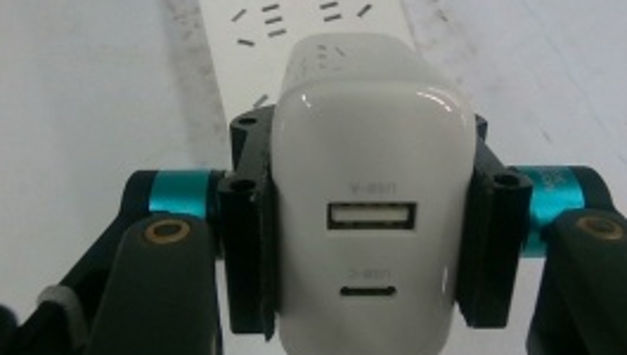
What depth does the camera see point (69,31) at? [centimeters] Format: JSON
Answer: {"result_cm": 26.5}
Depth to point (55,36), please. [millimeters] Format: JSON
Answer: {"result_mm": 265}
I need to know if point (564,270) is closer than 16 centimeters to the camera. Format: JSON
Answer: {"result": true}
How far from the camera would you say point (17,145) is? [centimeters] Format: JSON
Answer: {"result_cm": 25.4}
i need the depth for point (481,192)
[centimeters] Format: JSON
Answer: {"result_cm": 8.8}
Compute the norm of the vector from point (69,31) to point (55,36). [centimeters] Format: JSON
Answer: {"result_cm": 0.8}
